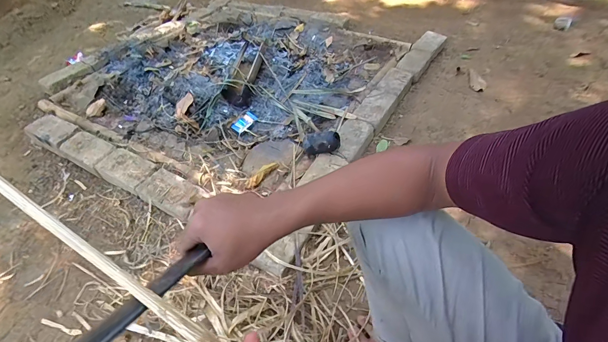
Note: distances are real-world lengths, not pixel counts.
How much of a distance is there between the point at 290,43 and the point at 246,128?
0.68 meters

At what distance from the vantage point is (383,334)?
1.813 ft

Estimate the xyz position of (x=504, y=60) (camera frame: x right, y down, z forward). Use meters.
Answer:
(0.950, -0.521, 1.496)

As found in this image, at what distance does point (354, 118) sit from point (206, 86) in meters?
0.68

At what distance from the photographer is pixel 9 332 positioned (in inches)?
30.09

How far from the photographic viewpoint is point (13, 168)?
3.906ft

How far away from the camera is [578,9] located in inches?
74.04

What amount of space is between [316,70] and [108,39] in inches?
58.45

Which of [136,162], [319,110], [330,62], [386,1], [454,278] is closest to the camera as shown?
[454,278]

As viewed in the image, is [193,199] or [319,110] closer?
[193,199]

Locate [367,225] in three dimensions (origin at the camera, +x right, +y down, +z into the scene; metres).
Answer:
(0.087, 0.074, 0.430)

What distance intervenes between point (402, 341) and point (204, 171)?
0.74 metres

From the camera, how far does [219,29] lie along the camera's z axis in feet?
6.05

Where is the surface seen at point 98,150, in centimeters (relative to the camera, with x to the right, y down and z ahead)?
(-71.3, -7.0, 109.3)

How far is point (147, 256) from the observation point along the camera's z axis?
86.1 cm

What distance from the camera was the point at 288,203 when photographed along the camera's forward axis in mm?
363

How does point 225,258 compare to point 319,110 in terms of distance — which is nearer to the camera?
point 225,258

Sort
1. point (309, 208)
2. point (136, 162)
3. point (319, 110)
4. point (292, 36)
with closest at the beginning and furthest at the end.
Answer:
point (309, 208)
point (136, 162)
point (319, 110)
point (292, 36)

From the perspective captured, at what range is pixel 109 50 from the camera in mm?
1657

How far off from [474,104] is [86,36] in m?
2.40

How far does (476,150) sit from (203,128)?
1128 millimetres

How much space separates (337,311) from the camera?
28.27 inches
